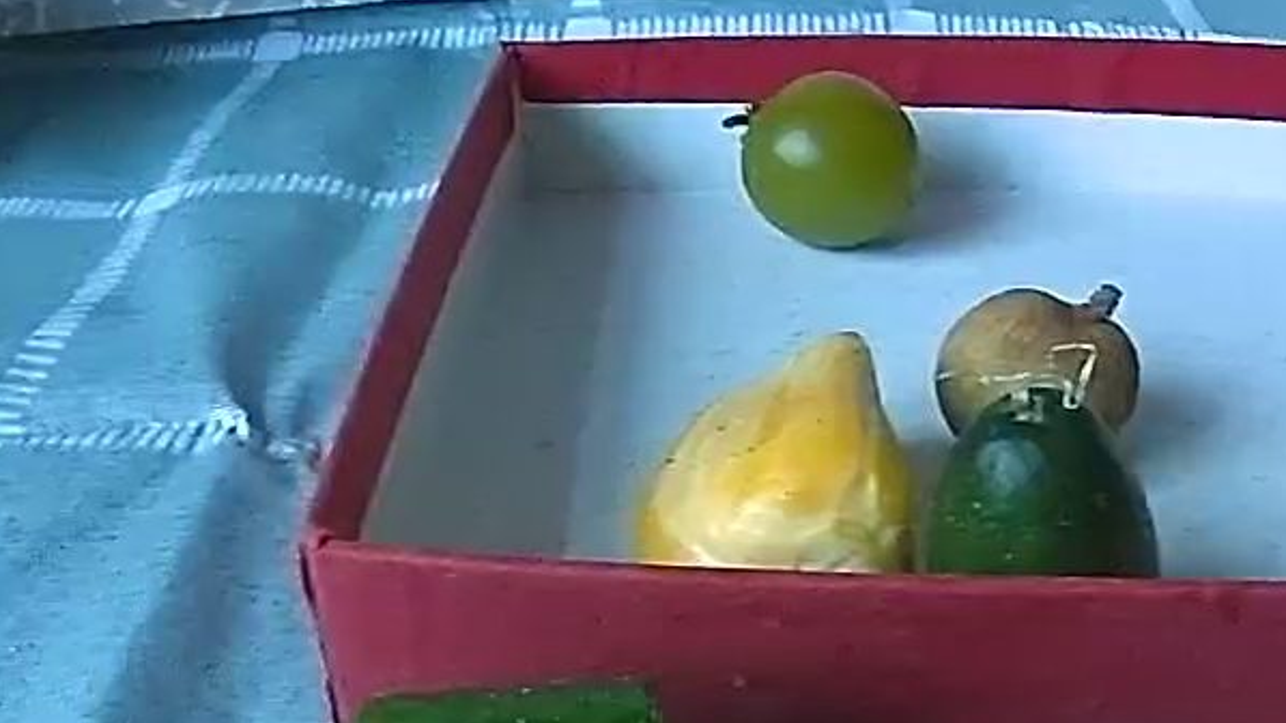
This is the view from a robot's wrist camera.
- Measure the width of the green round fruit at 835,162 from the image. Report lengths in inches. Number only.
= 1.3
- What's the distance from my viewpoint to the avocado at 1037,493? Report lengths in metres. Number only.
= 0.188
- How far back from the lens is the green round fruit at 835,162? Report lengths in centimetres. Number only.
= 30.4
